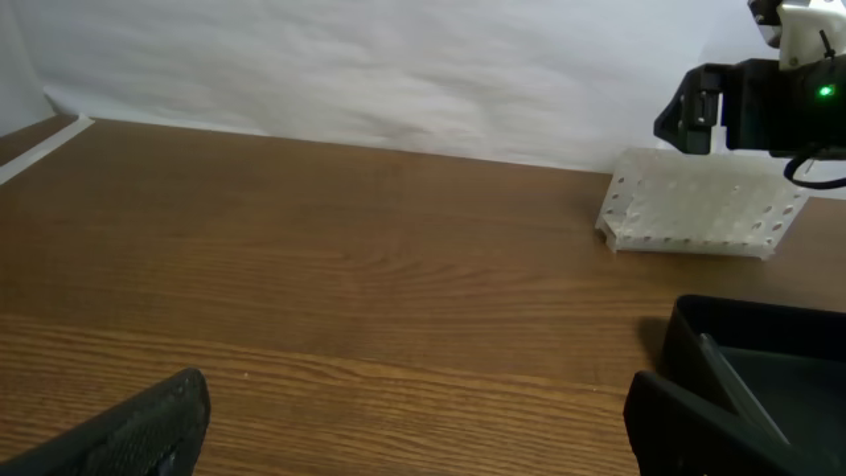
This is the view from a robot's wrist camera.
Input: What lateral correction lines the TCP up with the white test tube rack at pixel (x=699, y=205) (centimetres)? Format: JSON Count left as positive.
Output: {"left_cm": -27}
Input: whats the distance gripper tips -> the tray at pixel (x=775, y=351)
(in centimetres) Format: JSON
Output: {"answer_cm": 37}
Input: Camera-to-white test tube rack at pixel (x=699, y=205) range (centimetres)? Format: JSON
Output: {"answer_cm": 42}
